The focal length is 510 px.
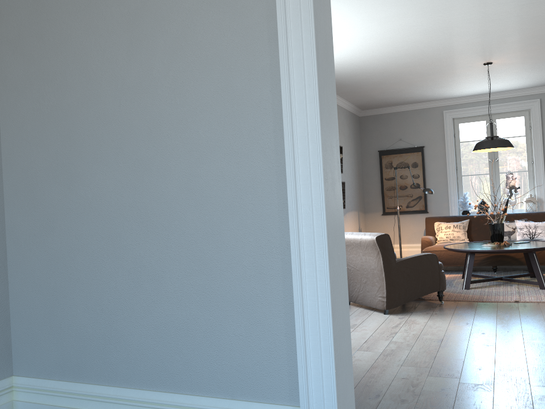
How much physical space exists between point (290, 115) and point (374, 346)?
2595 millimetres

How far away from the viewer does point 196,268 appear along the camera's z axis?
6.85ft

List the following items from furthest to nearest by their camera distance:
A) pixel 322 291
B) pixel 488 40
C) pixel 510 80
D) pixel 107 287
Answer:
pixel 510 80 → pixel 488 40 → pixel 107 287 → pixel 322 291

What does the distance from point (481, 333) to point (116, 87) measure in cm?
338

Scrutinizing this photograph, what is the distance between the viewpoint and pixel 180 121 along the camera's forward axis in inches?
83.0

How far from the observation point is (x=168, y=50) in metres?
2.13

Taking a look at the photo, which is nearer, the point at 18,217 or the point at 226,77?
the point at 226,77

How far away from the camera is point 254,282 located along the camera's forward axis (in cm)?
198

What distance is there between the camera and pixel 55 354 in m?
2.41

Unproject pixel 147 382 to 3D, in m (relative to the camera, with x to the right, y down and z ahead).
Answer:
(-0.54, 0.76, 2.20)

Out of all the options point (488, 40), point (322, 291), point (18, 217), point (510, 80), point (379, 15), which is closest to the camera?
point (322, 291)

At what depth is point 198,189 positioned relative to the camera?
2.08 meters

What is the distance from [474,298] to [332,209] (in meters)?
4.19

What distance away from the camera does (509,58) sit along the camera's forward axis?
614 cm

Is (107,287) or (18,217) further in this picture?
(18,217)

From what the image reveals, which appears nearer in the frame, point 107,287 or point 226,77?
point 226,77

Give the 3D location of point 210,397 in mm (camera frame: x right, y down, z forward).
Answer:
(-248, 774, 2058)

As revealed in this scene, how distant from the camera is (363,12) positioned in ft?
14.5

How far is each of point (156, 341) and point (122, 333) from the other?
7.3 inches

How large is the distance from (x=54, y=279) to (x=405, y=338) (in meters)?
2.77

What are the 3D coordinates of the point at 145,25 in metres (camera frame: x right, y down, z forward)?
(-0.54, -0.76, 2.17)

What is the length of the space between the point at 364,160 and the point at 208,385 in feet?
24.4

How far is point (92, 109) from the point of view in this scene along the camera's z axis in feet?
7.54
